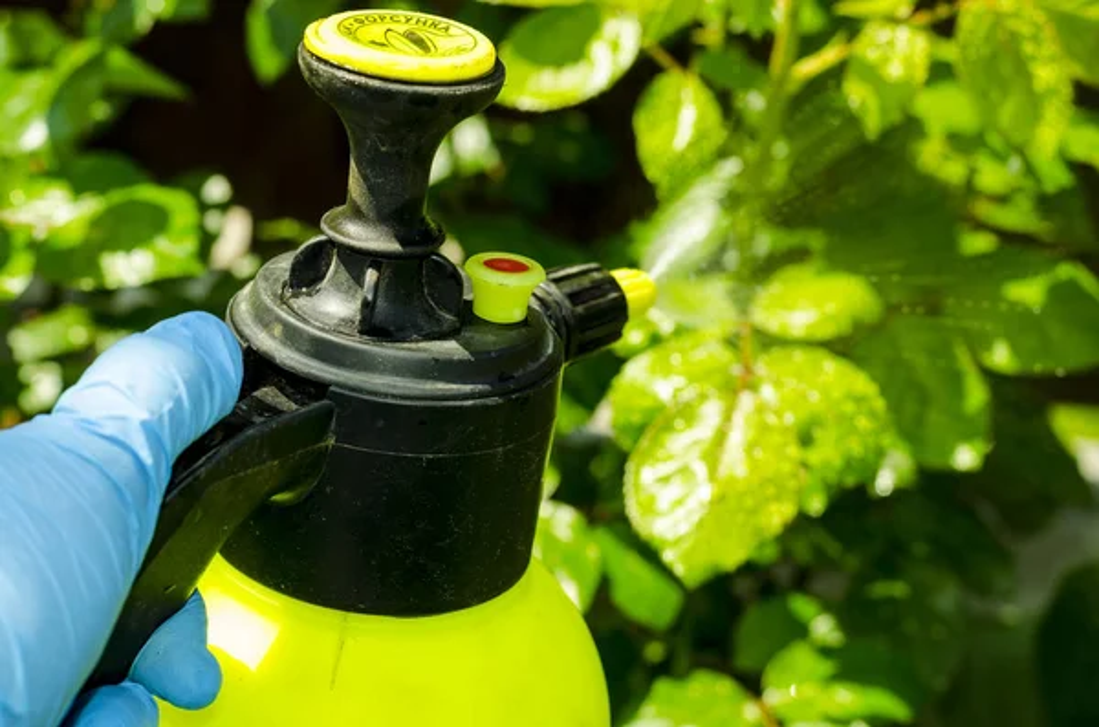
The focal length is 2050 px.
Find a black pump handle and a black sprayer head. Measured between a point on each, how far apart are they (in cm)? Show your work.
Black pump handle: at (217, 511), depth ≈ 45.7 cm
Black sprayer head: at (381, 368), depth ≈ 46.1 cm
Difference in the image plane ≈ 4.8 cm
Depth difference = 46.1 - 45.7 = 0.4 cm
Straight-line distance = √(difference in the image plane² + depth difference²) = √(4.8² + 0.4²) = 4.8 cm
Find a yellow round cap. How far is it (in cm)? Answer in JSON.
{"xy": [402, 46], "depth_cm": 45.7}
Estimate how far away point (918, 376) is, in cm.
69.1
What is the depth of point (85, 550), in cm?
43.0
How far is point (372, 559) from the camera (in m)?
0.481
